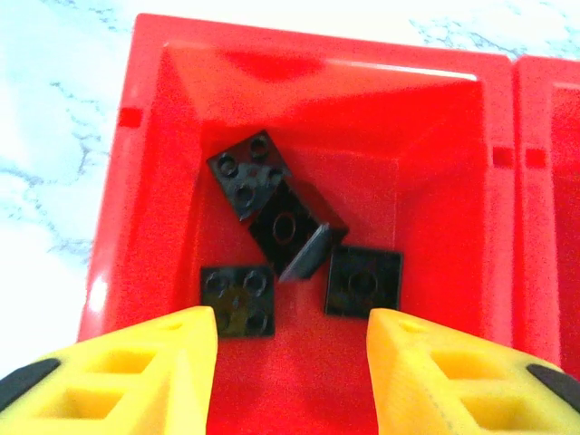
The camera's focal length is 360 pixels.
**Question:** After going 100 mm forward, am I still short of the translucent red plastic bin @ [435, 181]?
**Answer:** Nope.

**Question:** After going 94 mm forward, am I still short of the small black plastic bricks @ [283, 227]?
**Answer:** Nope.

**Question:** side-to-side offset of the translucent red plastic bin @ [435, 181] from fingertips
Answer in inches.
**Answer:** Right by 2.2 in.

